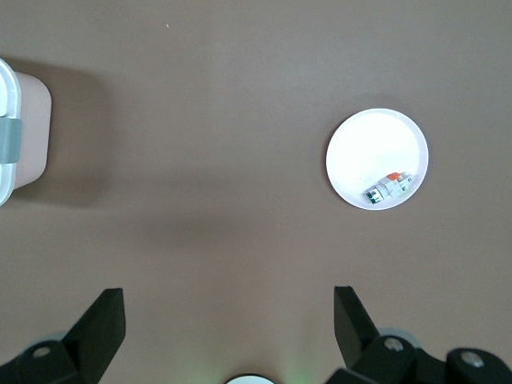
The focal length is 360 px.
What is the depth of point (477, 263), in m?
0.68
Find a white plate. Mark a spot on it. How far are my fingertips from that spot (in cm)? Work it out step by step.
Where the fingertips would meet: pixel (229, 294), depth ≈ 16.4 cm
White plate: pixel (376, 144), depth ≈ 64.7 cm
Forward = object depth - fingertip depth = 64.7 - 16.4 = 48.3 cm
Right of the fingertips ≈ 23.5 cm
Down from the fingertips ≈ -9.7 cm
Straight-line distance = √(forward² + right² + down²) = √(48.3² + 23.5² + (-9.7)²) = 54.6 cm
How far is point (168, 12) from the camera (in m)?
0.63
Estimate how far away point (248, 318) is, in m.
0.70
